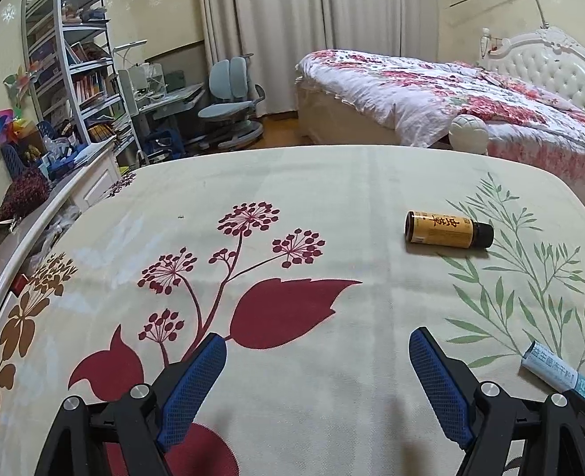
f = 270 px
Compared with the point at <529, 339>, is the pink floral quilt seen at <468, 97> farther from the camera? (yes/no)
Yes.
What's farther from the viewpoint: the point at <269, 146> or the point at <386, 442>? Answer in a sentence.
The point at <269, 146> is the farther one.
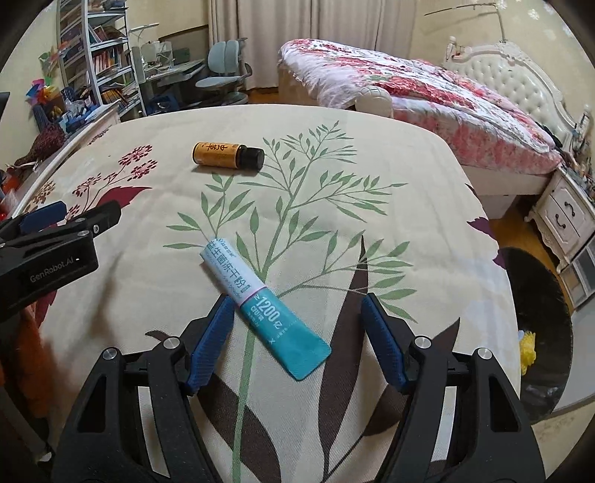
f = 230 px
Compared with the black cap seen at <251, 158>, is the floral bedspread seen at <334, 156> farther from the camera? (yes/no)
Yes.
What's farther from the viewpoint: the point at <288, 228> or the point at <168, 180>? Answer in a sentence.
The point at <168, 180> is the farther one.
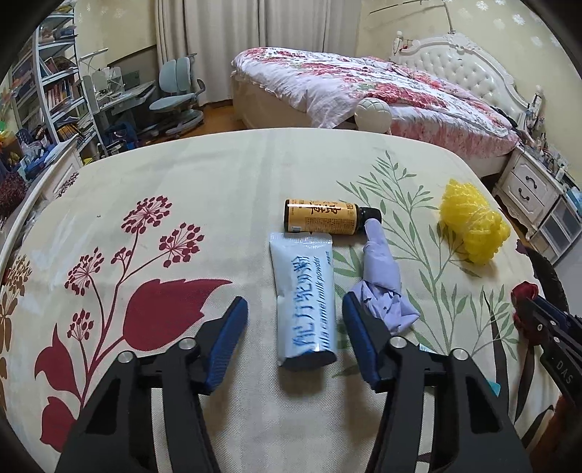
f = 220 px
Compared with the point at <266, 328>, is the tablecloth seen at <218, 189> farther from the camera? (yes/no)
Yes.
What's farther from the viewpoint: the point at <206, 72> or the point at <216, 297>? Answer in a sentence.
The point at <206, 72> is the farther one.
